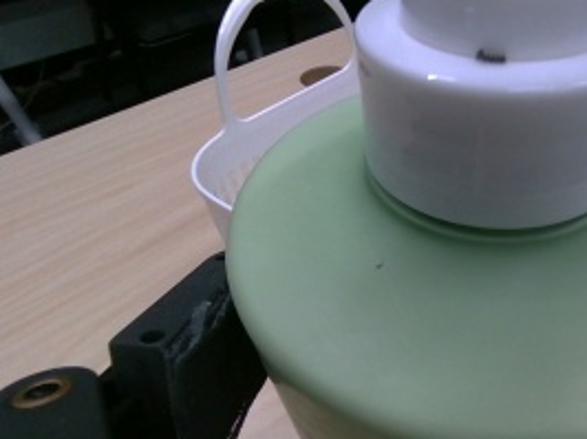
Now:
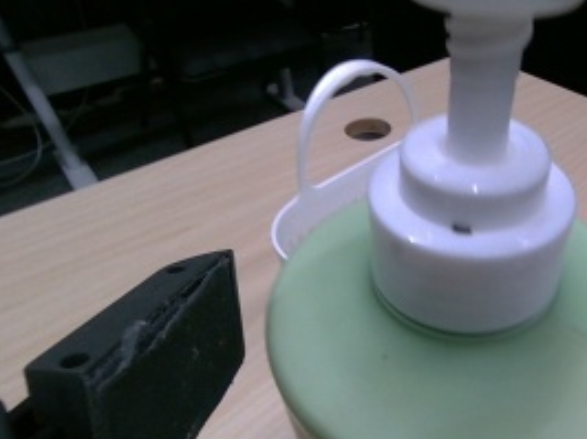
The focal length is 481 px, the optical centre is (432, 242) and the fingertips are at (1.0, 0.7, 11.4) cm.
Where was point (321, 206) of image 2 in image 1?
[252, 141]
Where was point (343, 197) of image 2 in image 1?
[278, 128]
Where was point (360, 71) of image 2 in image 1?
out of view
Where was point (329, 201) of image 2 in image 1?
[262, 135]
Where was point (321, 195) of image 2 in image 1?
[251, 128]
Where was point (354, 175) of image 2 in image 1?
[290, 105]
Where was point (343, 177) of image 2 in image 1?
[276, 109]
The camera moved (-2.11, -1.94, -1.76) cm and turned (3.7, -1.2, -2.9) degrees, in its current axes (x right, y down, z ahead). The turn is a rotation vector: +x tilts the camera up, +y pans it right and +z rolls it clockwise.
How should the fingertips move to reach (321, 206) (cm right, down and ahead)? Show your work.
Same point in image 1: (252, 141)
Lens distortion: small
Corrected for the turn = (252, 141) rotated by (-3.7, 1.2, 2.9) degrees = (270, 165)
Shift in x = 270 - 321 = -51 px
Pixels from centre = 270 - 432 = -162 px
Depth = (focal length * move right - pixels from centre * move ahead) / shift = (481 * (-2.11) - (-162) * (-1.76)) / (-51) = (-1014.91 - 285.12) / (-51) = -1300.03 / (-51) = 25.5 cm
Right of the camera = (x - centre x) * depth / focal length = (321 - 432) * 25.5 / 481 = -5.9 cm
Down from the camera = (y - centre y) * depth / focal length = (206 - 242) * 25.5 / 481 = -1.9 cm
Offset = (right, down, depth) - fingertips = (-5.9, -1.9, 25.5) - (1.0, 0.7, 11.4) = (-6.9, -2.6, 14.1) cm
Between the fingers? no
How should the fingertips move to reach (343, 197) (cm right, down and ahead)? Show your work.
Same point in image 1: (278, 128)
Lens distortion: small
Corrected for the turn = (278, 128) rotated by (-3.7, 1.2, 2.9) degrees = (296, 154)
Shift in x = 296 - 343 = -47 px
Pixels from centre = 296 - 432 = -136 px
Depth = (focal length * move right - pixels from centre * move ahead) / shift = (481 * (-2.11) - (-136) * (-1.76)) / (-47) = (-1014.91 - 239.36) / (-47) = -1254.27 / (-47) = 26.7 cm
Right of the camera = (x - centre x) * depth / focal length = (343 - 432) * 26.7 / 481 = -4.9 cm
Down from the camera = (y - centre y) * depth / focal length = (197 - 242) * 26.7 / 481 = -2.5 cm
Offset = (right, down, depth) - fingertips = (-4.9, -2.5, 26.7) - (1.0, 0.7, 11.4) = (-5.9, -3.2, 15.3) cm
Between the fingers? no
